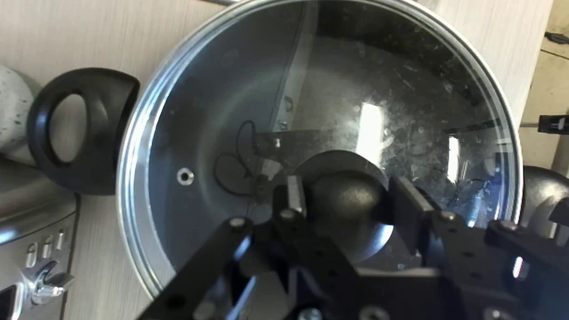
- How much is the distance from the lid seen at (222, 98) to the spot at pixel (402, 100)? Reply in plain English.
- The spot at pixel (402, 100) lies at a distance from the lid seen at (222, 98) of about 4 inches.
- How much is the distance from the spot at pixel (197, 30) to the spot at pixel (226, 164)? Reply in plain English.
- The spot at pixel (226, 164) lies at a distance from the spot at pixel (197, 30) of about 3 inches.
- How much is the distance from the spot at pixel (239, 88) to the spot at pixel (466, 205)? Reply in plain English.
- The spot at pixel (466, 205) lies at a distance from the spot at pixel (239, 88) of about 6 inches.
